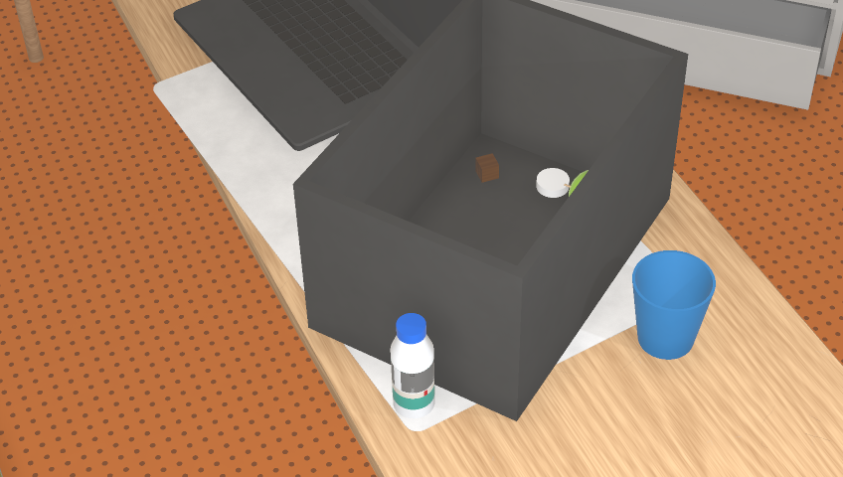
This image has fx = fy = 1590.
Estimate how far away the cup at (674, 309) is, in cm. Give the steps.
Real span ≈ 11.5 cm
Opposite edges: (674, 250), (674, 358)
Apparent span = 358 - 250 = 108 px
Distance = focal length * real span / apparent span = 1590 * 11.5 / 108 = 169.3 cm
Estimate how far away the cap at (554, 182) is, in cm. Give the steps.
Real span ≈ 3.8 cm
Opposite edges: (537, 182), (569, 182)
Apparent span = 569 - 537 = 32 px
Distance = focal length * real span / apparent span = 1590 * 3.8 / 32 = 188.8 cm
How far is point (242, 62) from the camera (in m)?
2.05
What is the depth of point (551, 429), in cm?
164.2
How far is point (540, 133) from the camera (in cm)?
190.0
